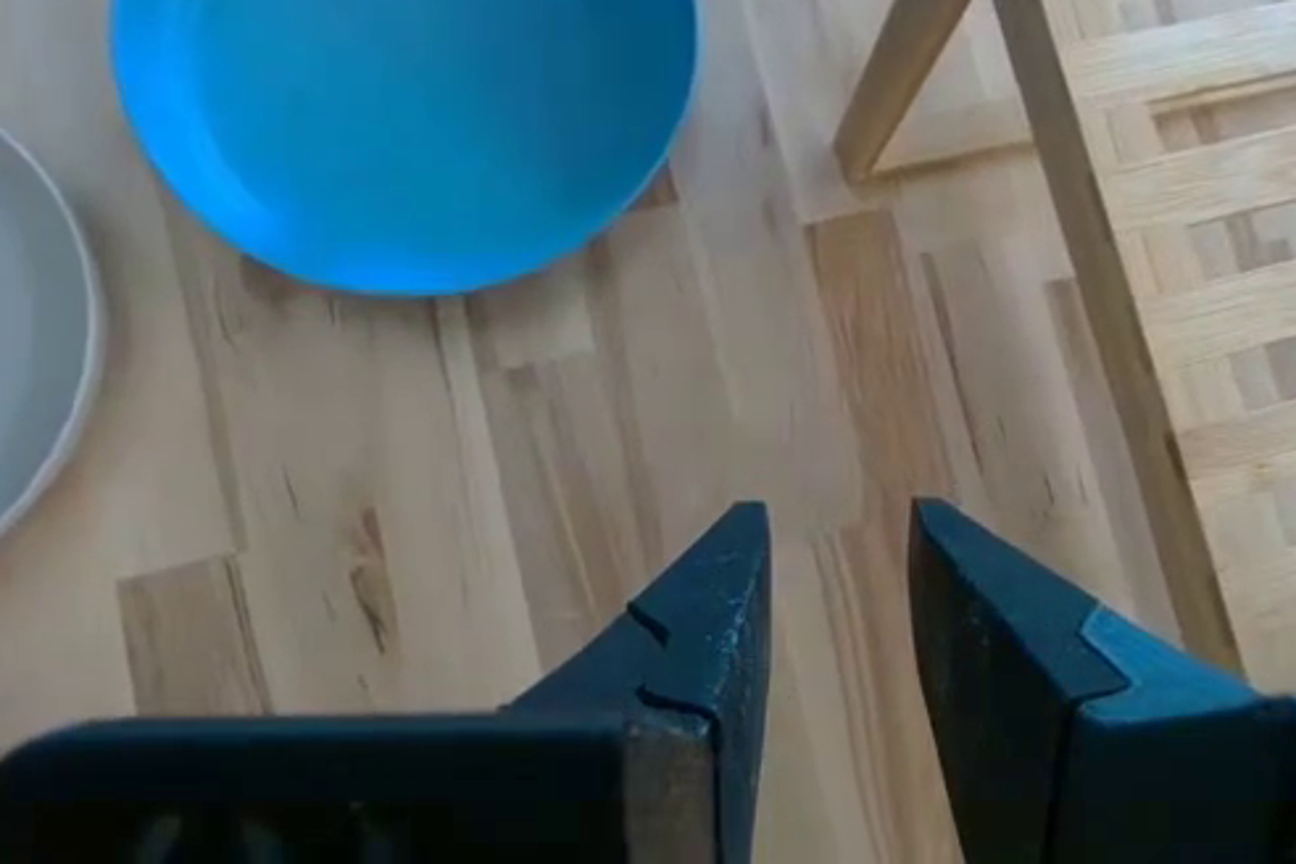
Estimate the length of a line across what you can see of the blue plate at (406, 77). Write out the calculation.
True size ≈ 18.6 cm
Opposite edges: (127, 105), (683, 105)
Size in pixels = 683 − 127 = 556 px
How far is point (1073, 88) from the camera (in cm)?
17.2
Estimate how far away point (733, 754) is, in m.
0.07
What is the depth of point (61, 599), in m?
0.29
